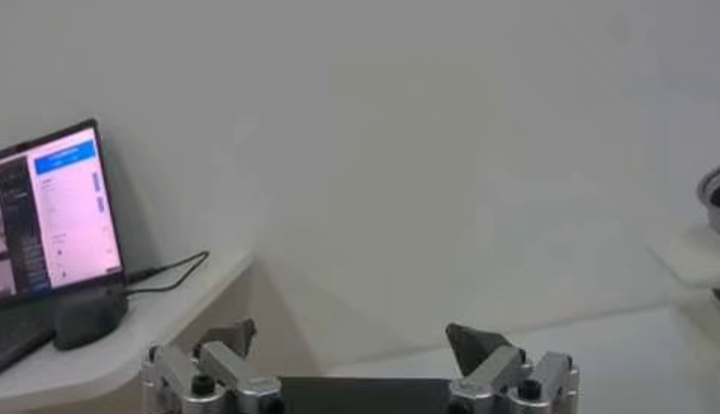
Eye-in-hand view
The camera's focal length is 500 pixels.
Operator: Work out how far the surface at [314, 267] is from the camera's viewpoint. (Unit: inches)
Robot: roughly 27.8 inches
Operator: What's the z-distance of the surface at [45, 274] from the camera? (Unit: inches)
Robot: roughly 28.3 inches
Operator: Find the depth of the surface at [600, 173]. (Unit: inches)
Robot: roughly 24.6 inches
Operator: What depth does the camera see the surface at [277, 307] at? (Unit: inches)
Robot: roughly 28.7 inches
